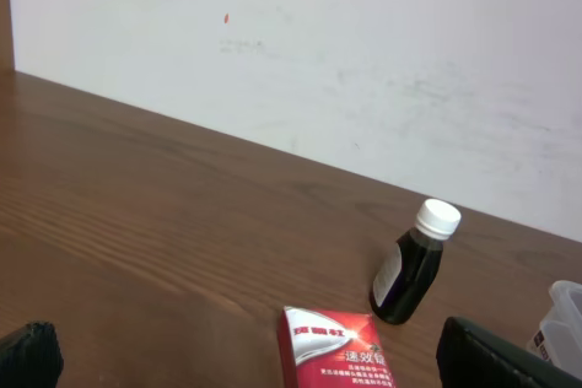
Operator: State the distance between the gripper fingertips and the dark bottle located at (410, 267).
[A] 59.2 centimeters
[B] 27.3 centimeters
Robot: B
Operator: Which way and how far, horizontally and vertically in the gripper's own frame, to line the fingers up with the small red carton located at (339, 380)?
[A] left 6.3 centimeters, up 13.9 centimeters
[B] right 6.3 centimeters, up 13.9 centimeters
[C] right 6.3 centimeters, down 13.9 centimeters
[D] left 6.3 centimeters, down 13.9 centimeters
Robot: C
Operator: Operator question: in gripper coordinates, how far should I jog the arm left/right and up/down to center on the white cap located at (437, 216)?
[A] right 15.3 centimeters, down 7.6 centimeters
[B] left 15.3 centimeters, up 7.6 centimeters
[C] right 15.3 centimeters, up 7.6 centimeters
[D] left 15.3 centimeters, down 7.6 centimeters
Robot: A
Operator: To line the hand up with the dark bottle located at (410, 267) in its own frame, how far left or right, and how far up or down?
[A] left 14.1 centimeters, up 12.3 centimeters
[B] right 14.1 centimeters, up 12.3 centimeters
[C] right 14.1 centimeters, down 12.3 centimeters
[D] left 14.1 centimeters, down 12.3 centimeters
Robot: C
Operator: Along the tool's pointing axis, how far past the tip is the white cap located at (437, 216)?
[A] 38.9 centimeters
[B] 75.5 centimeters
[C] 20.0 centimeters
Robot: C
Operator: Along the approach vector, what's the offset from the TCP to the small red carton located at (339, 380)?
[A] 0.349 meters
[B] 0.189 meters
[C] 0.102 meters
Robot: C
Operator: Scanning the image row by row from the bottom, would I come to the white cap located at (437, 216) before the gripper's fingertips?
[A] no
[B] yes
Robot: A
